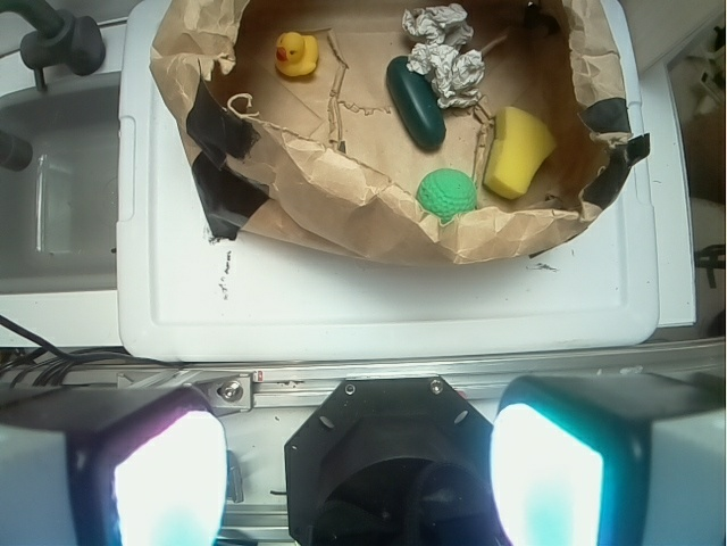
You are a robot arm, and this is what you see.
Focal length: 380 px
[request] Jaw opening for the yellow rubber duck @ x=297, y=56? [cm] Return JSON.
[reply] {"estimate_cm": 3.0}
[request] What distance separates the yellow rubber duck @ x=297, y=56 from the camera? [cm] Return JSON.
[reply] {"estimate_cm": 26.3}
